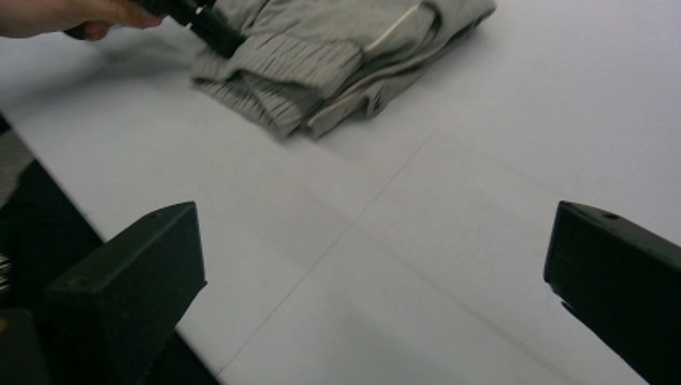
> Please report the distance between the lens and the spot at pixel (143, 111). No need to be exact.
Maybe 0.30 meters.
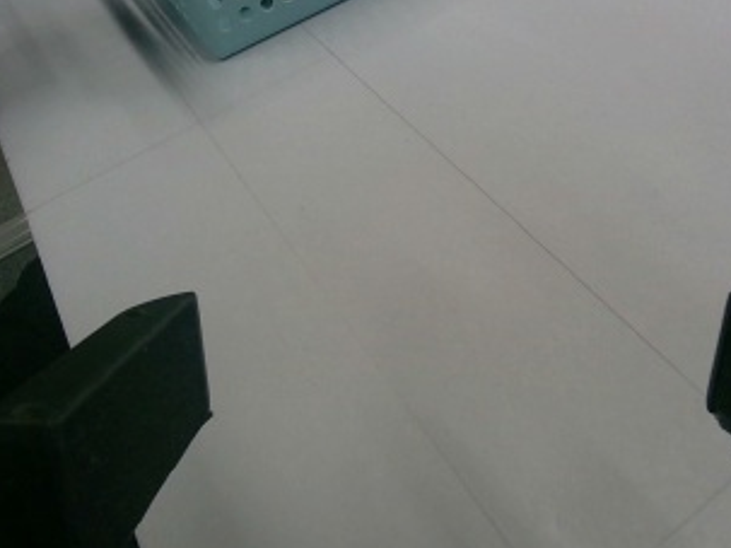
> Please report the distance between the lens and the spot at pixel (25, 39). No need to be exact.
Maybe 0.40 meters.
